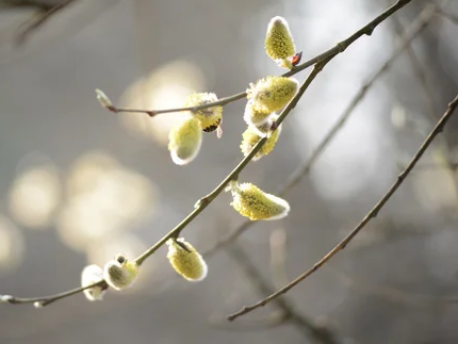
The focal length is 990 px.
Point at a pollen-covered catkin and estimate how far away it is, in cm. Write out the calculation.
Location: (257, 202)
Edge pixels: (228, 189), (287, 213)
Size in the image = √((287 − 228)² + (213 − 189)²) = 64 px
Actual size ≈ 2.9 cm
Depth = focal length × actual size ÷ size in the image = 990 × 2.9 ÷ 64 = 44.9 cm
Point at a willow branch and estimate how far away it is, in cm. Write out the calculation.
Location: (183, 222)
Edge pixels: (1, 301), (321, 68)
Size in the image = √((321 − 1)² + (301 − 68)²) = 396 px
Actual size ≈ 17.8 cm
Depth = focal length × actual size ÷ size in the image = 990 × 17.8 ÷ 396 = 44.5 cm
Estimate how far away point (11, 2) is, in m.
0.72
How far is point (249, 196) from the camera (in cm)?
45.5
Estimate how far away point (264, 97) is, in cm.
43.2
